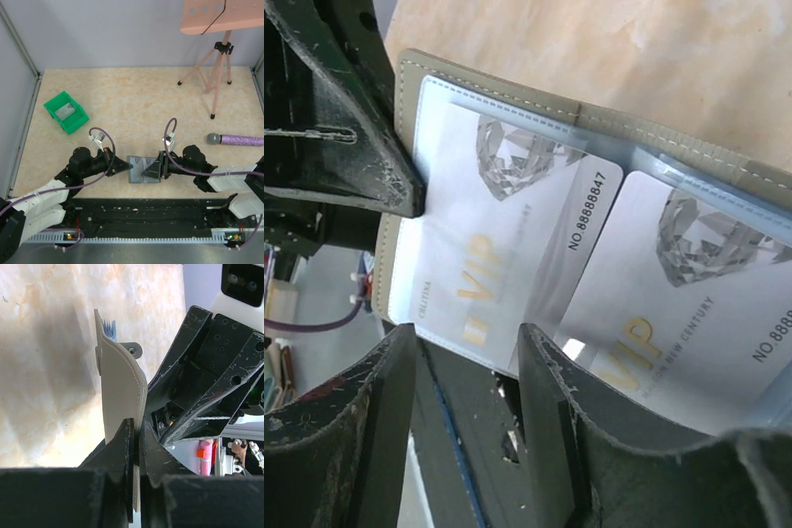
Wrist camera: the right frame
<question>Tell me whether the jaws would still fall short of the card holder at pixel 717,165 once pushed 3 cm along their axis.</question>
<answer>no</answer>
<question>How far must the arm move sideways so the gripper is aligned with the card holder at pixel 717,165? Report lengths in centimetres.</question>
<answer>right: 6.3 cm</answer>
